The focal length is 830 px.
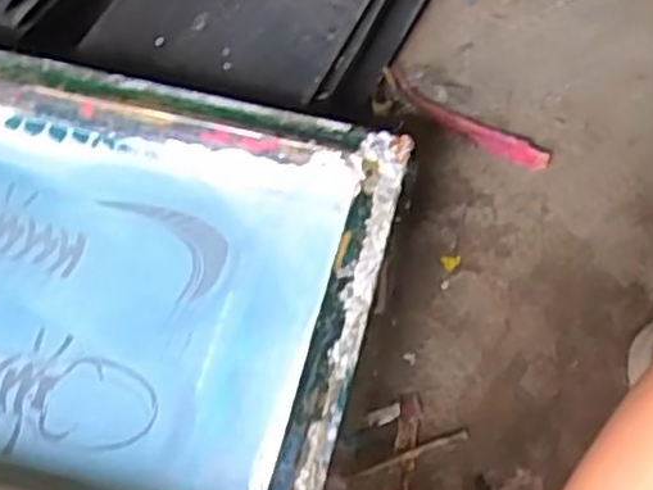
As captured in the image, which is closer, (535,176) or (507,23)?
(535,176)

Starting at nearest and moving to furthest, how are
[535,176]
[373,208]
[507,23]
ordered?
[373,208]
[535,176]
[507,23]

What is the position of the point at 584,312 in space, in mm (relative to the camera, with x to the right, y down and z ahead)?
(191, 50, 619)

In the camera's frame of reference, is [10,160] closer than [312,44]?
Yes

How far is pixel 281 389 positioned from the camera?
51.6cm

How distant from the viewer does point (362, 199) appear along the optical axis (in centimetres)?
56.5

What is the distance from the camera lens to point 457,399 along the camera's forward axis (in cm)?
58.6

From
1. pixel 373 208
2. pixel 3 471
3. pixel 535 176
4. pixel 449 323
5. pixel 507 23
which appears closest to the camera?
pixel 3 471

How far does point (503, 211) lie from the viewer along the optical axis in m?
0.671

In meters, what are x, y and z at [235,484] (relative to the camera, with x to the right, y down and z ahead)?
(-0.054, 0.142, 0.486)

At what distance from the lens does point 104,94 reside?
1.974 ft

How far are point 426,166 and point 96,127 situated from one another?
0.874 feet

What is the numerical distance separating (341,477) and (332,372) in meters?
0.096

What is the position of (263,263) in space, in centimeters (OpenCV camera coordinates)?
(-4.4, 1.3, 58.2)

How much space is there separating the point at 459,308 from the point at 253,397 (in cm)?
18.9

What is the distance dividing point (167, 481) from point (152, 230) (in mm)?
183

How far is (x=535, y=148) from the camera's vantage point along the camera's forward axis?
0.703m

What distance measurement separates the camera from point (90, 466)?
1.616 feet

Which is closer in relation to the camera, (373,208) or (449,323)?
(373,208)

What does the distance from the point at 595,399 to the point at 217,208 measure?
0.987ft

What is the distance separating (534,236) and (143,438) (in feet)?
1.115

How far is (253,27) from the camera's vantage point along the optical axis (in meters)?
0.706

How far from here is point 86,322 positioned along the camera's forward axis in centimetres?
54.2
